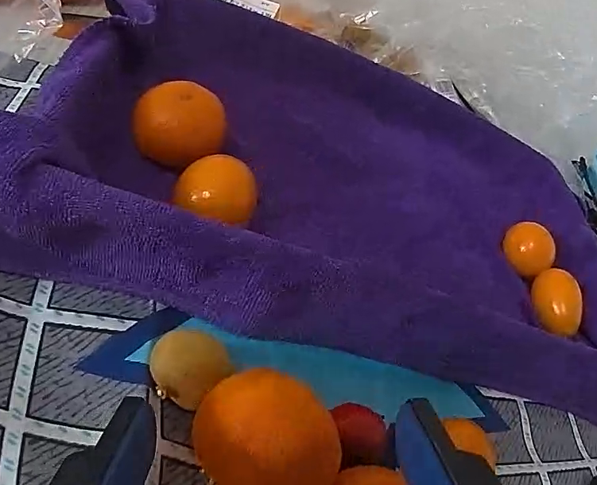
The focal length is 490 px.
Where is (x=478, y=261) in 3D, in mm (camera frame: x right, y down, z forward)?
(102, 10, 264)

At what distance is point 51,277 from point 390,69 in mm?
264

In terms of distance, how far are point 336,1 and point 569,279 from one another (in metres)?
0.280

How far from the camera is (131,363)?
14.3 centimetres

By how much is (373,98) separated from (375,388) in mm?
212

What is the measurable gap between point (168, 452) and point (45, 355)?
1.91 inches

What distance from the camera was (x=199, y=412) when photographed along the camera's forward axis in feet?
0.406

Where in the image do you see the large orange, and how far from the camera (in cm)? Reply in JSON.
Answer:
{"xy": [265, 442], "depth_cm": 11.3}

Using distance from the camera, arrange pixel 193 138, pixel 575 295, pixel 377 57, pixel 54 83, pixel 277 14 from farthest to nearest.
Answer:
pixel 377 57, pixel 277 14, pixel 575 295, pixel 193 138, pixel 54 83

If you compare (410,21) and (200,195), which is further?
(410,21)

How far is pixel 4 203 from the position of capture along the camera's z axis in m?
0.128

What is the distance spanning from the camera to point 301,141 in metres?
0.267

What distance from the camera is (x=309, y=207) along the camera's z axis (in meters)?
0.231

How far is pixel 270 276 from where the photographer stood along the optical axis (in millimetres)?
157

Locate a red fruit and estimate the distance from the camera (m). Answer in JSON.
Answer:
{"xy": [358, 431], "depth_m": 0.144}

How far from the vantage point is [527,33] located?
1.246ft

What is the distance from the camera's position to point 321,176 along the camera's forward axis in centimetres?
25.2

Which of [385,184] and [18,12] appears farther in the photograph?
[385,184]

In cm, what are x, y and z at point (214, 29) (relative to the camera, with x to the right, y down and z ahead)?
(-5.1, -13.4, 28.2)
